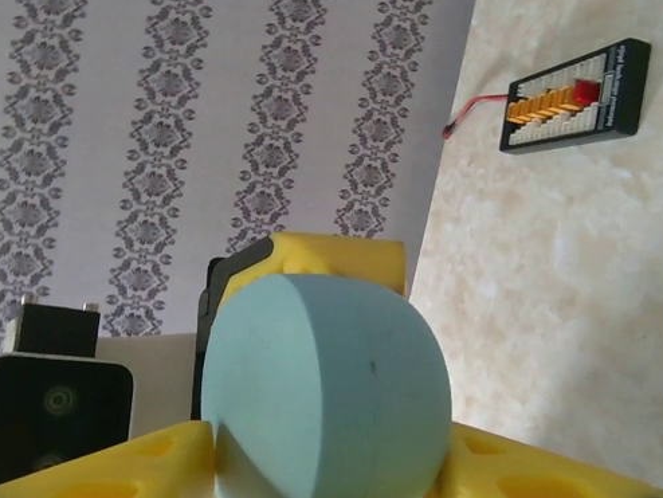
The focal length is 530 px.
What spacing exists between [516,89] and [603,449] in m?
0.319

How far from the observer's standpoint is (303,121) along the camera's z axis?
668mm

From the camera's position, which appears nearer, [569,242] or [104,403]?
[104,403]

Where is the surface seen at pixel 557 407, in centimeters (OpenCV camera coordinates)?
(17.6, 12.3, 41.5)

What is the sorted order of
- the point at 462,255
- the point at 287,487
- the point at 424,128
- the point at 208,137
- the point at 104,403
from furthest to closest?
the point at 424,128
the point at 208,137
the point at 462,255
the point at 104,403
the point at 287,487

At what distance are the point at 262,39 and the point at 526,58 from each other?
30.6 cm

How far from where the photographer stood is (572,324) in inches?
16.30

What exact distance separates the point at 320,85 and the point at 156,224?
268mm

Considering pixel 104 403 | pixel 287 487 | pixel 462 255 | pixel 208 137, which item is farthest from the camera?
pixel 208 137

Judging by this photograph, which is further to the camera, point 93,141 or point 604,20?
point 93,141

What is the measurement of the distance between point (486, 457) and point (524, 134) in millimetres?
453

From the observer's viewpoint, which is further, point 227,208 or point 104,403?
point 227,208

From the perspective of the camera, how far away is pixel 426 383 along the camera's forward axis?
8.1 centimetres

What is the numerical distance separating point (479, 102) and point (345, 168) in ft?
0.615

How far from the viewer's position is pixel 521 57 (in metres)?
0.531

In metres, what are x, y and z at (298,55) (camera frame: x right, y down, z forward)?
(-0.041, -0.239, 0.651)

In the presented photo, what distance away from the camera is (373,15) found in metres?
0.666

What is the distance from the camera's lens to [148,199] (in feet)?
2.080

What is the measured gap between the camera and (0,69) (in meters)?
0.564

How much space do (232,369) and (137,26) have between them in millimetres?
608

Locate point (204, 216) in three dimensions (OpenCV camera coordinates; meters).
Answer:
(-0.159, -0.040, 0.657)

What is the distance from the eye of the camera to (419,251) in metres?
0.740

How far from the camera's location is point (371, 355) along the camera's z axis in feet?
0.261
